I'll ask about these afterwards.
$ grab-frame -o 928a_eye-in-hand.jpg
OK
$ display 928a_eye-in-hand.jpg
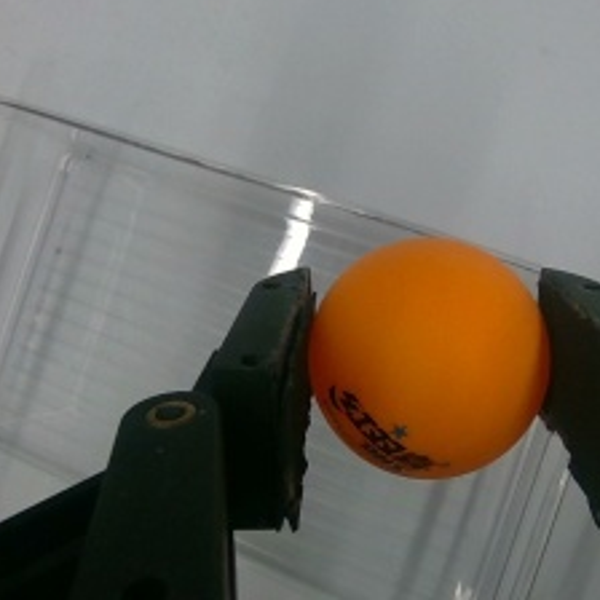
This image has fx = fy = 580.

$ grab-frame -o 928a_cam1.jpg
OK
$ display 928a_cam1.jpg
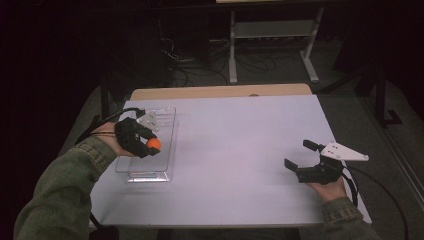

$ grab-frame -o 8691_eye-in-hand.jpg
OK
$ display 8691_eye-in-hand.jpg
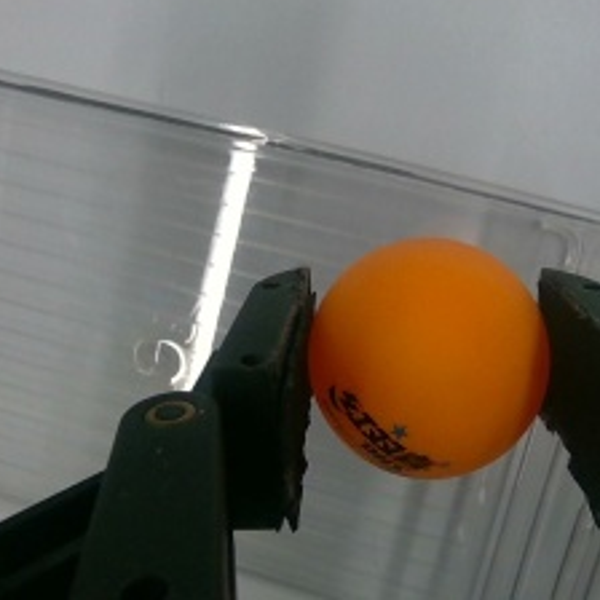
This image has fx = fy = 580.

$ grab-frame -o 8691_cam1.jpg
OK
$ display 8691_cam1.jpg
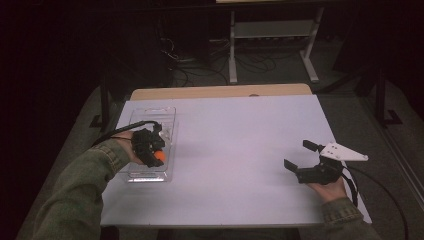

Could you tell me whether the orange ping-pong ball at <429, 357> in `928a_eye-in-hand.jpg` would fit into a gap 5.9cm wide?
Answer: yes
